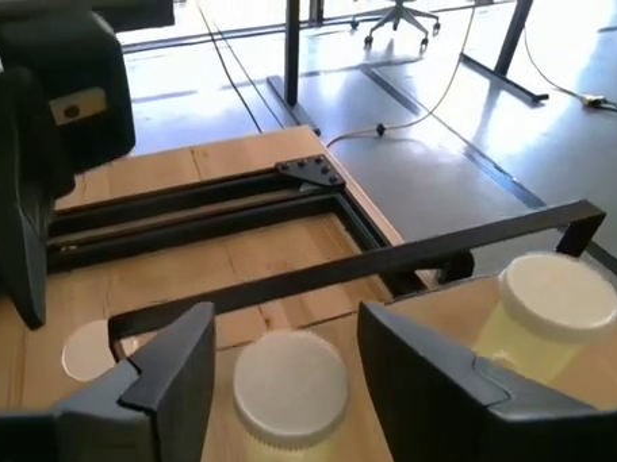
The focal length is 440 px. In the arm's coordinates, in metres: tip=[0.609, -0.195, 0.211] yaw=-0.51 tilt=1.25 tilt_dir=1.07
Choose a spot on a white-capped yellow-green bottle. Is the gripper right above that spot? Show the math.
White-capped yellow-green bottle: at (283, 404)
Where the gripper would land: (294, 321)
Gap right in the image: about -0.004 m
Gap up in the image: about -0.022 m
Image right, in the arm's axes = (cos(yaw), sin(yaw)) = (cos(-0.51), sin(-0.51)) = (0.873, -0.488)
Image up, in the arm's axes = (-sin(yaw), cos(yaw)) = (0.488, 0.873)
Move = gap right * image right + gap up * image up = -0.004 * (0.873, -0.488) + (-0.022) * (0.488, 0.873) = (-0.014, -0.017) m
New position = tip + move = (0.609, -0.195) + (-0.014, -0.017) = (0.595, -0.212) m
Length of the move = sqrt((-0.014)^2 + (-0.017)^2) = 0.022 m
Lined up (within 0.02 m)? 0.022 >= 0.02, so no
